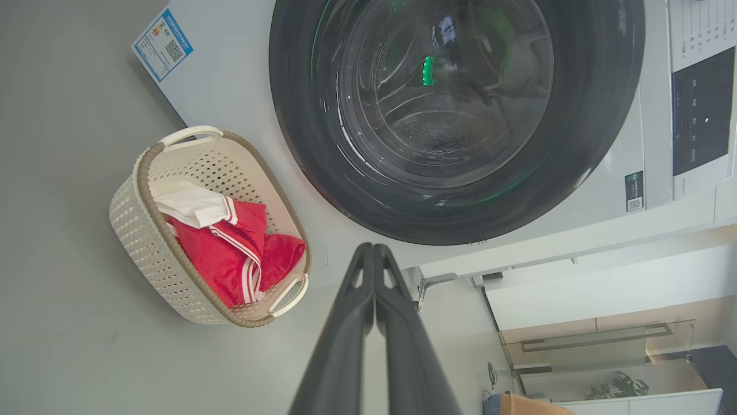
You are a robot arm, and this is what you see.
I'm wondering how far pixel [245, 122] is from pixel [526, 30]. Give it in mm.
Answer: 437
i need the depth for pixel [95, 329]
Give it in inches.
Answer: 13.0
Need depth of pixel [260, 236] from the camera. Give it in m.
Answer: 0.464
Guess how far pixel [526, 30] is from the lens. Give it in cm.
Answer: 35.5
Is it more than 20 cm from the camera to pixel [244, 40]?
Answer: Yes.
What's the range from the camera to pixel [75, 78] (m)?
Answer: 0.360
